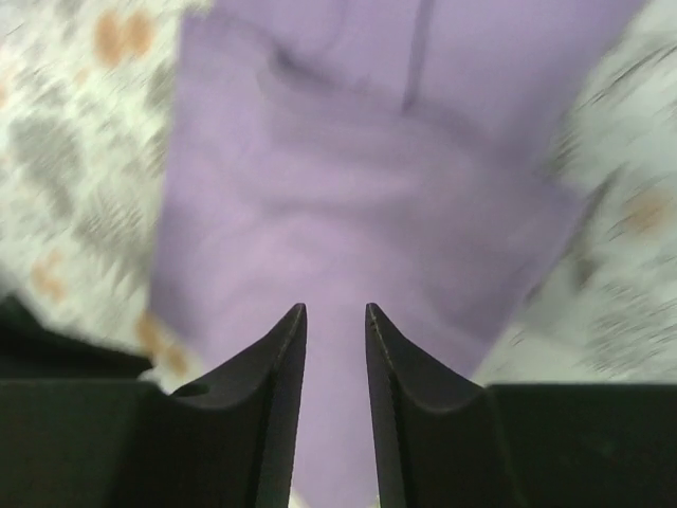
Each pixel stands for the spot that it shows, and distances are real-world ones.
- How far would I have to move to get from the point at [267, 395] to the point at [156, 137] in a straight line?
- 30.2 cm.
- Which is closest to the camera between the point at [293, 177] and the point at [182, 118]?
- The point at [293, 177].
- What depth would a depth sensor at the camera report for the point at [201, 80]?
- 27.7 cm.
